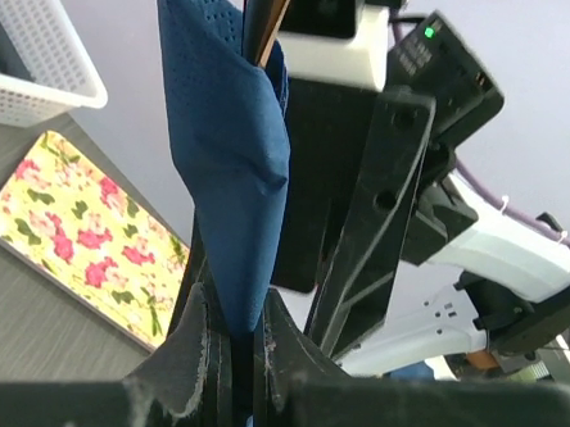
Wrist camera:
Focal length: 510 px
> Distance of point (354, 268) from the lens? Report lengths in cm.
About 19.3 cm.
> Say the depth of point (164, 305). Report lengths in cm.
About 65.3 cm.
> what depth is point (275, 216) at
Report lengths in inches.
About 4.2 in.
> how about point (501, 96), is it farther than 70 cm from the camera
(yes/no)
No.
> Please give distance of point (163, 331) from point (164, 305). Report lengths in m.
About 0.041 m.
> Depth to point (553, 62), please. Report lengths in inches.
About 27.9 in.
